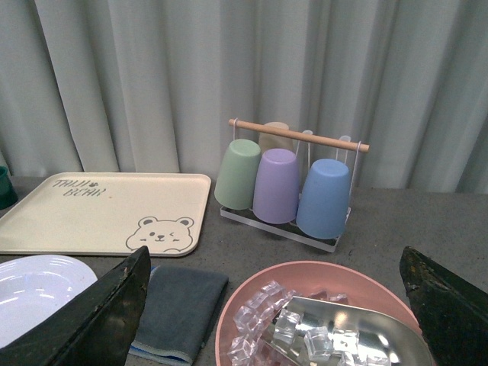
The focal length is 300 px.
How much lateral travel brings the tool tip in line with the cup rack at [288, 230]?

7.0 cm to the right

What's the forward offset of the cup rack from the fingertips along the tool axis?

35.4 cm

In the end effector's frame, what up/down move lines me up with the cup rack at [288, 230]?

26.9 cm down

